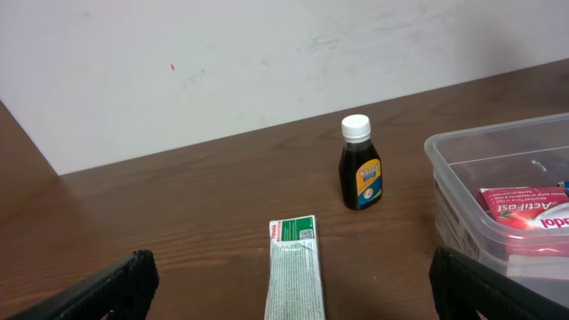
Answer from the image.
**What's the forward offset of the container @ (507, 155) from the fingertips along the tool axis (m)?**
approximately 0.178 m

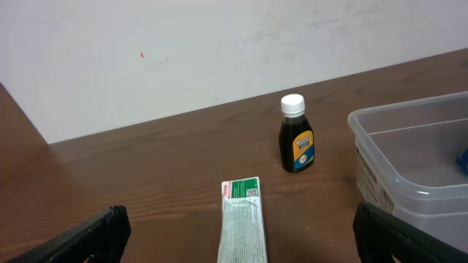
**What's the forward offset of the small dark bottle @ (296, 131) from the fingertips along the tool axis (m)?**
approximately 0.213 m

